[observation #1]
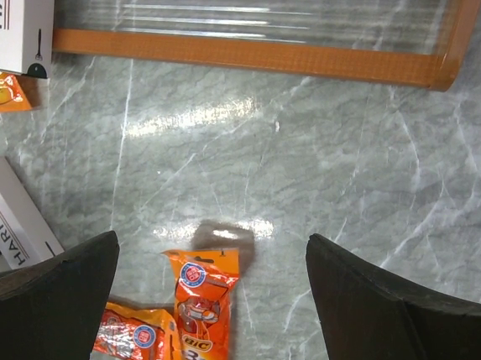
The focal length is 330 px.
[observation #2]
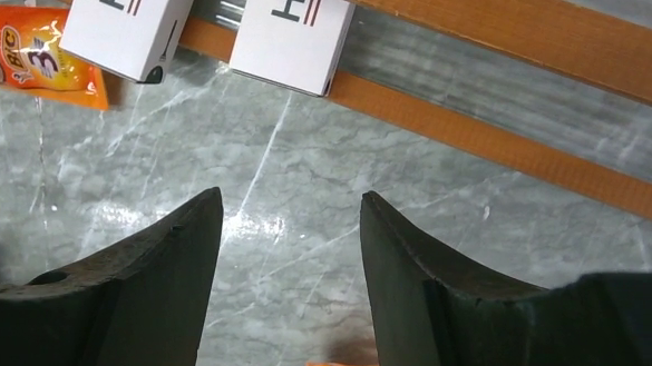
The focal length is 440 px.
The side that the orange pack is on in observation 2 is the left.
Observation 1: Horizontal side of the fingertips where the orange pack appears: left
